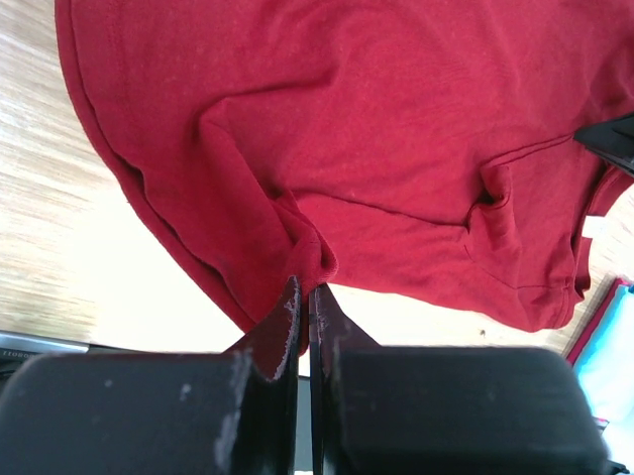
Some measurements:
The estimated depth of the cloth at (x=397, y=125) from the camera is 318 mm.
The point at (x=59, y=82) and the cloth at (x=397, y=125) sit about 231 mm from each other.
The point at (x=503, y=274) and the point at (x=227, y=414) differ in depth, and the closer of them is the point at (x=227, y=414).
